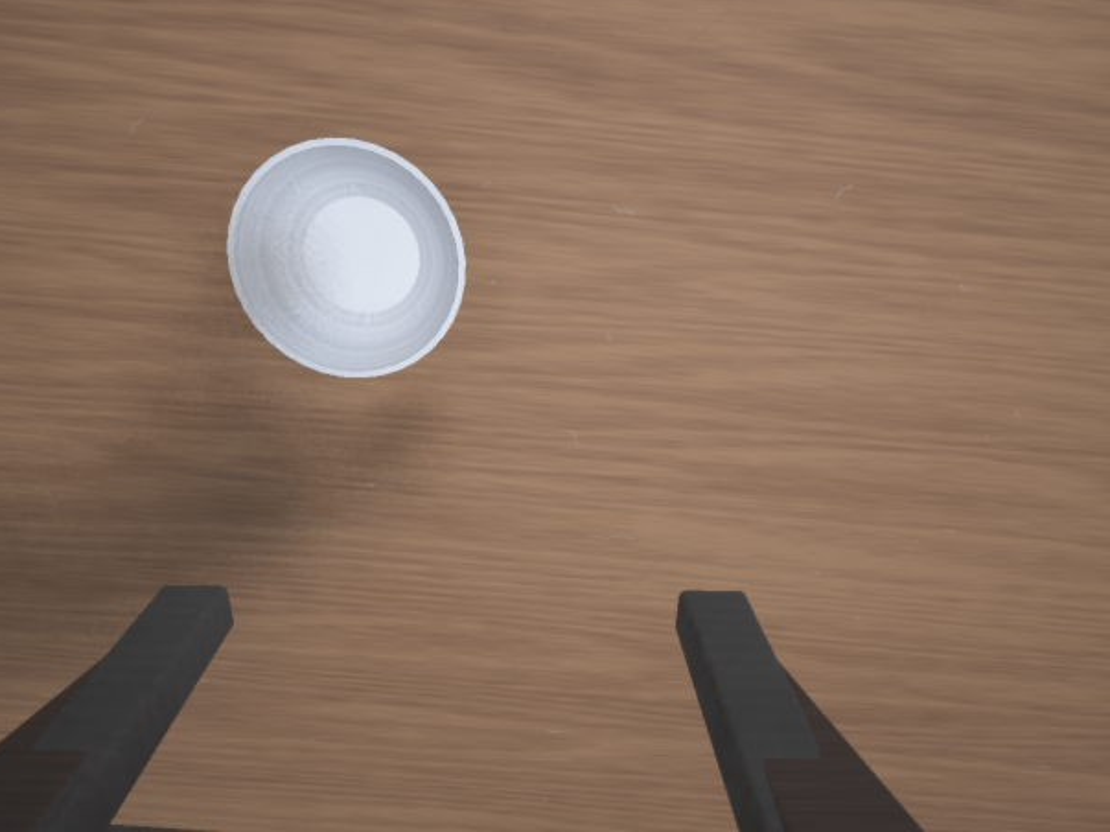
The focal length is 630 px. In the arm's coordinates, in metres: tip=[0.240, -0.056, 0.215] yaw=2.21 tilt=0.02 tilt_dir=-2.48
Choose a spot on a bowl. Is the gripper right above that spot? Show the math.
Bowl: pixel (346, 256)
Where the gripper would land: (506, 285)
Gap right in the image: about -0.081 m
Gap up in the image: about 0.015 m
Image right, in the arm's axes = (cos(yaw), sin(yaw)) = (cos(2.21), sin(2.21)) = (-0.597, 0.803)
Image up, in the arm's axes = (-sin(yaw), cos(yaw)) = (-0.803, -0.597)
Move = gap right * image right + gap up * image up = -0.081 * (-0.597, 0.803) + 0.015 * (-0.803, -0.597) = (0.036, -0.074) m
Goal = tip + move = (0.240, -0.056) + (0.036, -0.074) = (0.276, -0.130) m
Length of the move = sqrt(0.036^2 + (-0.074)^2) = 0.082 m
Lined up (within 0.02 m)? 0.082 >= 0.02, so no
